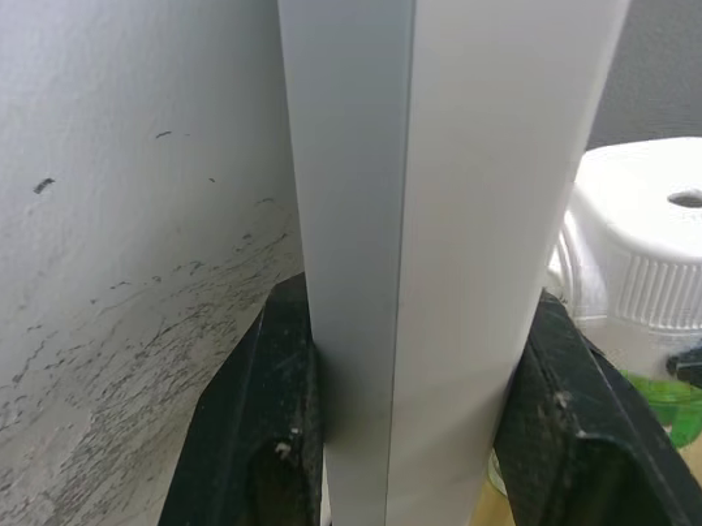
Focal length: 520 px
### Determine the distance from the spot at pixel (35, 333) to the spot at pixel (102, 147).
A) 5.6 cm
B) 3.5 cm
B

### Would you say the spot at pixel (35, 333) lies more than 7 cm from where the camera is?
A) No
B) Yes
B

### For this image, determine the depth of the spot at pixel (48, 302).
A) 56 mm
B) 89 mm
B

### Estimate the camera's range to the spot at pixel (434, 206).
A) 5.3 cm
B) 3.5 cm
A

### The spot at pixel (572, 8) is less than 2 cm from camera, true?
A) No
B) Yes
A

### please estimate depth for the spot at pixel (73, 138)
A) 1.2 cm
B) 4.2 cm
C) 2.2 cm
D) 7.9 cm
D

